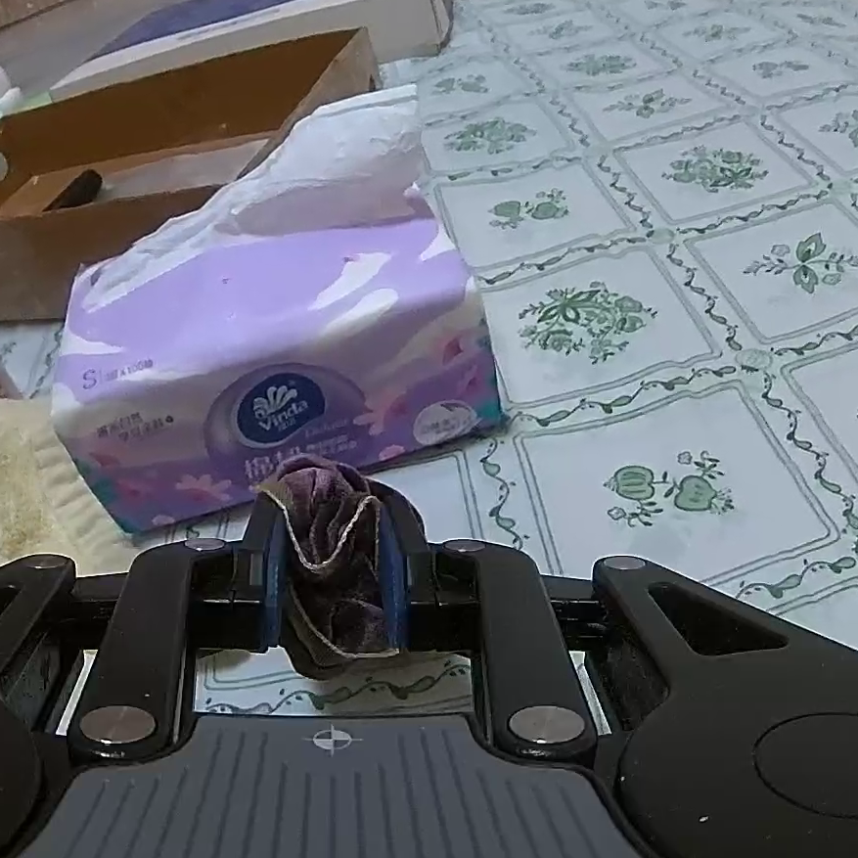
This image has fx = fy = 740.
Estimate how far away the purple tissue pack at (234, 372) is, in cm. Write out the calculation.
True size: about 13.3 cm
Opposite edges: (53, 414), (484, 315)
Size in the image = sqrt((484 - 53)^2 + (414 - 315)^2) = 442 px
Depth = focal length * true size / size in the image = 740 * 13.3 / 442 = 22.3 cm
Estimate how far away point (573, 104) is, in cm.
41.5
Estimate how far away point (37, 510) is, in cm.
24.9
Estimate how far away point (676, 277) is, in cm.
27.1
